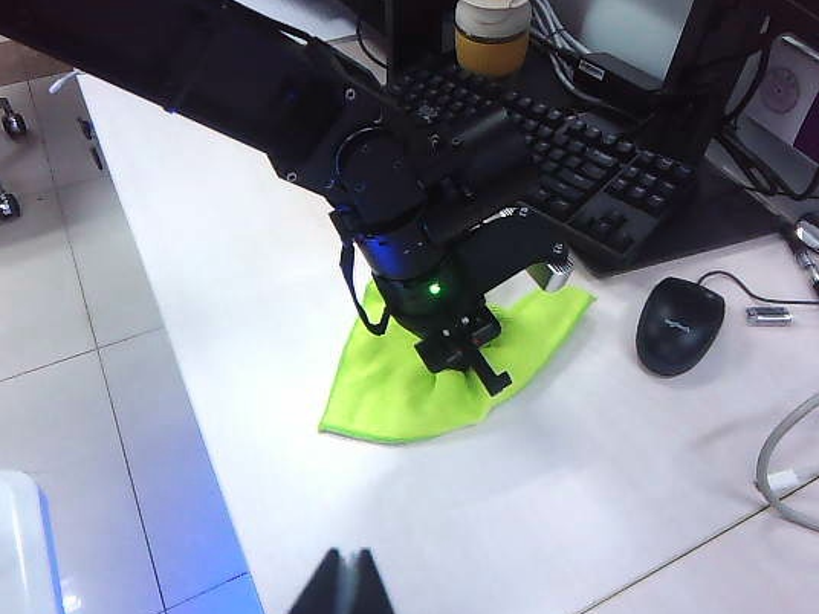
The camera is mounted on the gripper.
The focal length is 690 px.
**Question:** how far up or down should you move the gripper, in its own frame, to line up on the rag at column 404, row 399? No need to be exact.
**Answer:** Down 27 cm.

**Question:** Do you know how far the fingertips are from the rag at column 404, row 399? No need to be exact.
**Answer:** Around 45 cm.

